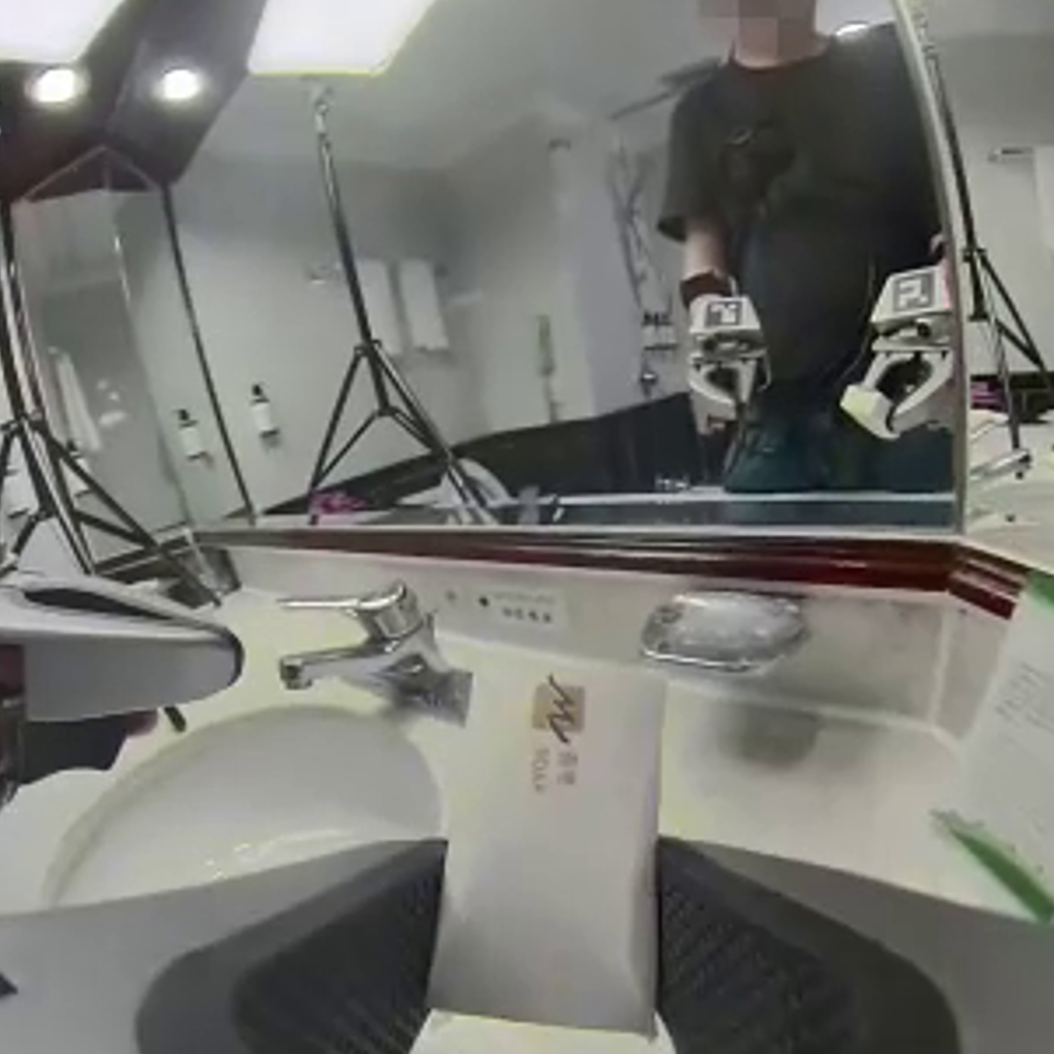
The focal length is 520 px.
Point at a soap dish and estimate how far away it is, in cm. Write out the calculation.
Pixel: (723, 628)
Edges: (642, 633), (807, 633)
Apparent size = 807 - 642 = 165 px
Real size ≈ 11.0 cm
Depth = focal length * real size / apparent size = 520 * 11.0 / 165 = 34.7 cm
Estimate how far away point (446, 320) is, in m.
2.09
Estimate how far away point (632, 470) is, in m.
2.35
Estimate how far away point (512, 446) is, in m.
2.33
